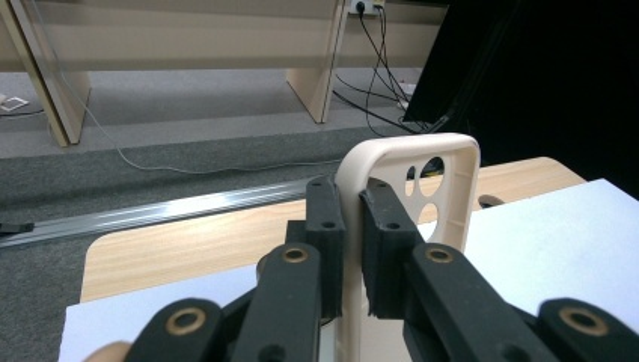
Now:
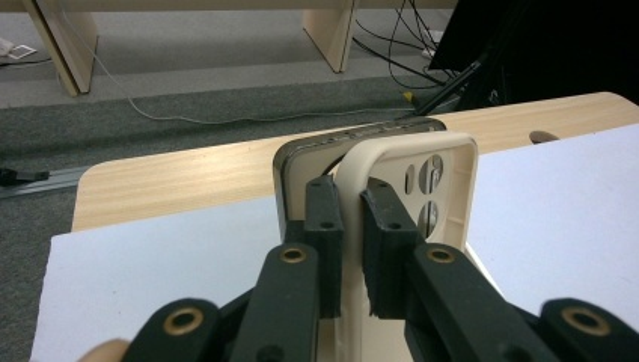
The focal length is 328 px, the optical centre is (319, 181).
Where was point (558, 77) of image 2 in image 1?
[516, 132]
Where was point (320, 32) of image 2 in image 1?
[302, 86]
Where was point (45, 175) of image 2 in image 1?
[30, 227]
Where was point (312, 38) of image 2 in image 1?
[295, 91]
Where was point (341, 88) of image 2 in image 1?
[322, 138]
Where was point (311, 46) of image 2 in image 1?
[294, 98]
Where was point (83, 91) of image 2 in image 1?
[73, 142]
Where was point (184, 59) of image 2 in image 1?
[173, 110]
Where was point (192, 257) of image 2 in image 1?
hidden
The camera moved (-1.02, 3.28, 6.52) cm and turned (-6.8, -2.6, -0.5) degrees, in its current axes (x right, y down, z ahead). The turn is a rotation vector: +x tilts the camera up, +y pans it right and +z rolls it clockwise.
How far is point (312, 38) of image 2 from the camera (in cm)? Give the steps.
In image 1: (295, 91)
Lens distortion: small
Corrected for the turn = (295, 91) rotated by (6.8, 2.6, 0.5) degrees = (310, 48)
Shift in y = 48 − 38 = 10 px
Pixels from centre = 48 − 181 = -133 px
Depth = (focal length × move down − pixels from centre × move ahead) / shift = (328 × 3.28 − (-133) × 6.52) / 10 = (1075.84 − (-867.16)) / 10 = 1943 / 10 = 194.3 cm
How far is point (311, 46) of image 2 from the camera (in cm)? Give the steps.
In image 1: (294, 98)
Lens distortion: small
Corrected for the turn = (294, 98) rotated by (6.8, 2.6, 0.5) degrees = (309, 55)
Shift in y = 55 − 46 = 9 px, too small to triangulate
Depth ≈ 195.8 cm
